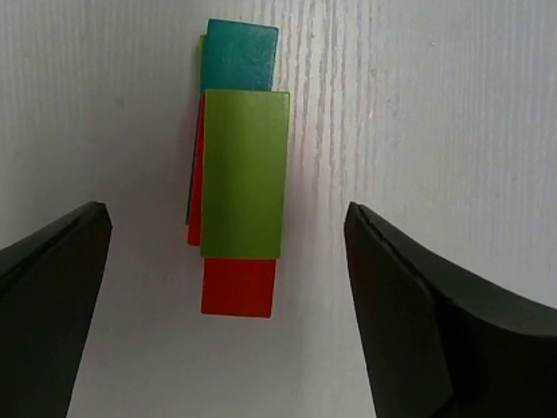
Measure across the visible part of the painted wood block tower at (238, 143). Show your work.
True size ≈ 10.1 cm
Edge pixels: (229, 315), (245, 24)
Size in the image = sqrt((245 - 229)^2 + (315 - 24)^2) = 291 px
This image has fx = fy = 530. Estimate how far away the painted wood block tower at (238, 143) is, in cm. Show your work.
Distance from the camera = focal length * true size / size in the image = 530 * 10.1 / 291 = 18.4 cm
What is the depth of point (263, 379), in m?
0.239
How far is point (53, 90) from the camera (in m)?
0.220
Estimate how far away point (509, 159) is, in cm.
23.0
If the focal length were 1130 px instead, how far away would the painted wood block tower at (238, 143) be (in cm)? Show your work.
Distance from the camera = focal length * true size / size in the image = 1130 * 10.1 / 291 = 39.2 cm
